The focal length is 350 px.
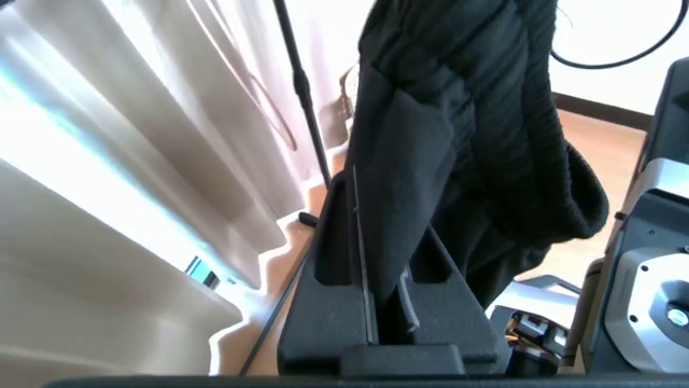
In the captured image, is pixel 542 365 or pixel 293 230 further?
pixel 293 230

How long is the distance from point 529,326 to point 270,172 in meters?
0.92

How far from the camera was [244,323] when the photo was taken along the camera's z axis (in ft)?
4.30

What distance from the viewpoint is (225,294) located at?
1244 millimetres

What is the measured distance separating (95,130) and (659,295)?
791 mm

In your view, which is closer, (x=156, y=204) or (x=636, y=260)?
(x=636, y=260)

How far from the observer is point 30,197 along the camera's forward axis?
0.55m

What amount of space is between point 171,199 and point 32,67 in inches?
13.86

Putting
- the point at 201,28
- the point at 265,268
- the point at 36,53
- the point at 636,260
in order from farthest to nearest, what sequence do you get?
the point at 265,268 > the point at 201,28 > the point at 36,53 > the point at 636,260

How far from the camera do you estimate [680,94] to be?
19.00 inches

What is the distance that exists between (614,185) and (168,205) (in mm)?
1599

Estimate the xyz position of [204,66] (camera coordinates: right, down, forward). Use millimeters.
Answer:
(-308, -289, 791)

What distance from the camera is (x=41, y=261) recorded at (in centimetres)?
61.7

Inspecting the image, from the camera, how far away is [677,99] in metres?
0.48

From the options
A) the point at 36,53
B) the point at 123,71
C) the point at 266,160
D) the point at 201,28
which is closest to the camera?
the point at 36,53

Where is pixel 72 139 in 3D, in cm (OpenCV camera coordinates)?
(-43.0, -8.8, 56.0)

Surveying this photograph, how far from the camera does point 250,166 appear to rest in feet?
3.71

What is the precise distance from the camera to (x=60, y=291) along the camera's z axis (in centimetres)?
66.5

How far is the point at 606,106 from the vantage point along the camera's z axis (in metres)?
1.54

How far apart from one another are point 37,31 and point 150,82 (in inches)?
6.57

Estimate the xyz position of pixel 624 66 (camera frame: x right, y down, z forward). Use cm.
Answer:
(113.9, -51.3, 139.5)

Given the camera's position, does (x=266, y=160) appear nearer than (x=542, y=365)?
No

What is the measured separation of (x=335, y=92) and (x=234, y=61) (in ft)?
2.02
